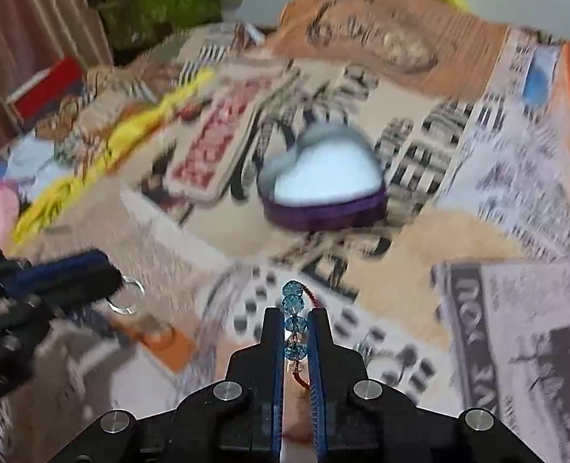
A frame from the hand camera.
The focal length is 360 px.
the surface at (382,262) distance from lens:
224 mm
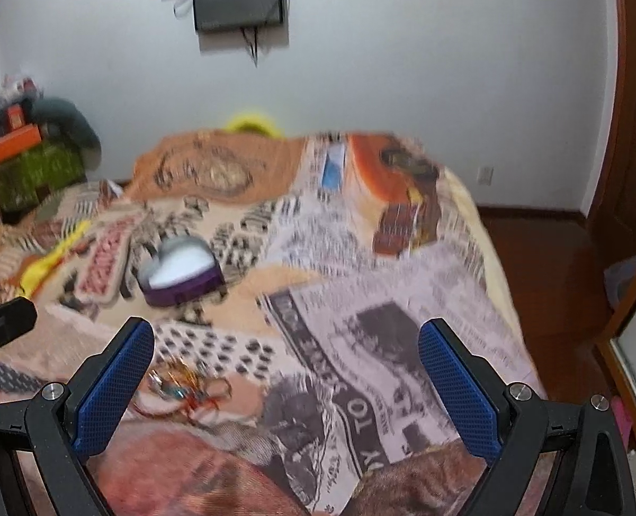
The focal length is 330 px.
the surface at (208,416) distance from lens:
205 mm
